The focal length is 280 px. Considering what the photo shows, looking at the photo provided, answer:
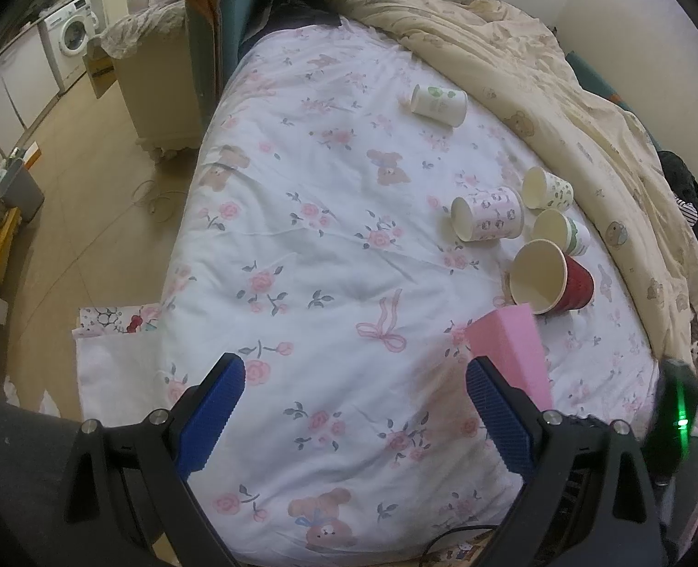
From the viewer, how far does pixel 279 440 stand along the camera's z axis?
18.5cm

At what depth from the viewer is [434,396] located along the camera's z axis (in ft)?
0.775

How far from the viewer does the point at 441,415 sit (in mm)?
231

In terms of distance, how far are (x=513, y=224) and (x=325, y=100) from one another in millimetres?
309

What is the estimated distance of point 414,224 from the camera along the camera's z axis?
306 millimetres

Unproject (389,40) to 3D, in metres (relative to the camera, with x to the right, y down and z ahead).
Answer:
(0.103, -0.637, 0.532)

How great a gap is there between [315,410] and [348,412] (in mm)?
28

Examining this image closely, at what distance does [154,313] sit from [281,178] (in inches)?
16.50

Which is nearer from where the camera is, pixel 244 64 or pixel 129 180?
pixel 244 64

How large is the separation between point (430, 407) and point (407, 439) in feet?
0.120

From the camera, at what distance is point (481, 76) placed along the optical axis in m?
0.428

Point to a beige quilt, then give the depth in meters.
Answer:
[560,90], 0.539 meters

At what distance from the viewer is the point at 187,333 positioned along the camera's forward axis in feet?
0.654

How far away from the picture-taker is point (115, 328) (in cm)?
43.6

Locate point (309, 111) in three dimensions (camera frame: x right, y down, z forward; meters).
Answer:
(-0.055, -0.236, 0.336)

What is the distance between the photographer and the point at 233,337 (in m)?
0.212

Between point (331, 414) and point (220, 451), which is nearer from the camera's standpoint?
point (220, 451)
